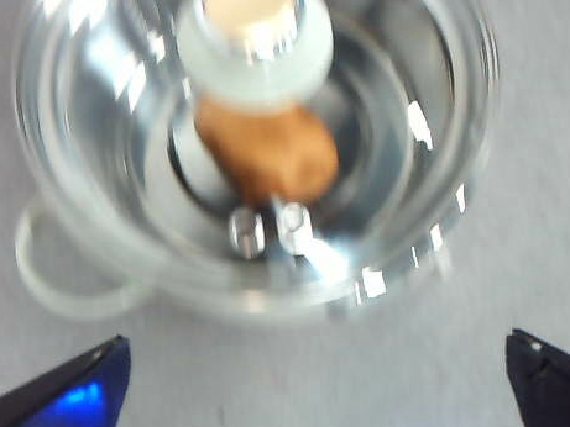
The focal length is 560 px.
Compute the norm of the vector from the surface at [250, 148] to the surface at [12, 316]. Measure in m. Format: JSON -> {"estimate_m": 0.228}
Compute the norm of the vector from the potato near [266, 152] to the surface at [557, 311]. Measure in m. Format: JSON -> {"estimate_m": 0.245}
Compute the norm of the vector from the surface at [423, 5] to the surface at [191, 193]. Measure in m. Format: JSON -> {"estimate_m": 0.184}
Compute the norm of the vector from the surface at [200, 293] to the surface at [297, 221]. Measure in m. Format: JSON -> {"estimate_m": 0.083}
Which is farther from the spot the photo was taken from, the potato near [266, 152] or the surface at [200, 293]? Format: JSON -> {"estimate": "potato near [266, 152]"}
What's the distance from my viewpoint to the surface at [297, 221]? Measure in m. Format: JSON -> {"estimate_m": 0.332}
